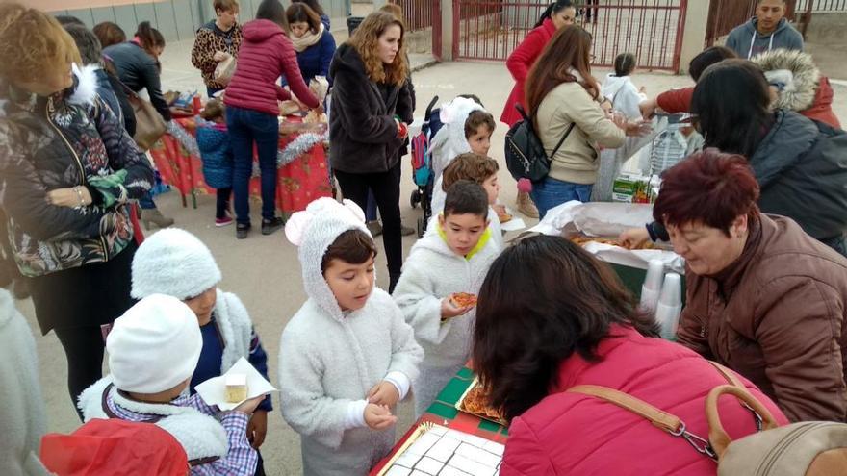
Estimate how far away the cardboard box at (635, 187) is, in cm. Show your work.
Edges: (612, 186), (658, 190)
Real span ≈ 29.1 cm
Span in pixels = √((658 - 612)² + (190 - 186)²) = 46 px
Focal length ≈ 590 px
Distance = focal length × real span / span in pixels = 590 × 29.1 / 46 = 373.2 cm
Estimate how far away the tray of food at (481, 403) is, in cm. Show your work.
Edges: (474, 378), (504, 425)
Real span ≈ 19.9 cm
Span in pixels = √((504 - 474)² + (425 - 378)²) = 56 px
Distance = focal length × real span / span in pixels = 590 × 19.9 / 56 = 209.7 cm
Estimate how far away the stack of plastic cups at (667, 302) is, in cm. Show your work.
Edges: (676, 273), (662, 337)
Real span ≈ 28.6 cm
Span in pixels = √((676 - 662)² + (337 - 273)²) = 66 px
Distance = focal length × real span / span in pixels = 590 × 28.6 / 66 = 255.7 cm
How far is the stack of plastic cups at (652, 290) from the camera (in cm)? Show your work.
Edges: (660, 259), (648, 311)
Real span ≈ 24.0 cm
Span in pixels = √((660 - 648)² + (311 - 259)²) = 53 px
Distance = focal length × real span / span in pixels = 590 × 24.0 / 53 = 267.2 cm
